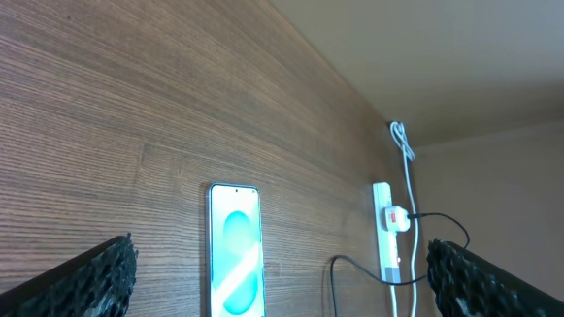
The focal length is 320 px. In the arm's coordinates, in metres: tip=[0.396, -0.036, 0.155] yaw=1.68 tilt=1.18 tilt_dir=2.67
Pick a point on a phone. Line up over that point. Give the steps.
Phone: pixel (234, 253)
Spot straight below the gripper: (57, 266)
Gap right in the picture ≈ 0.144 m
Gap up in the picture ≈ 0.019 m
Picture right, in the arm's axes = (cos(yaw), sin(yaw)) = (cos(1.68), sin(1.68)) = (-0.109, 0.994)
Picture up, in the arm's axes = (-sin(yaw), cos(yaw)) = (-0.994, -0.109)
Move = gap right × picture right + gap up × picture up = 0.144 × (-0.109, 0.994) + 0.019 × (-0.994, -0.109) = (-0.035, 0.141) m
Goal = tip + move = (0.396, -0.036) + (-0.035, 0.141) = (0.361, 0.105) m
Length of the move = √((-0.035)² + 0.141²) = 0.145 m
Already lined up (within 0.02 m)? 0.145 ≥ 0.02, so no
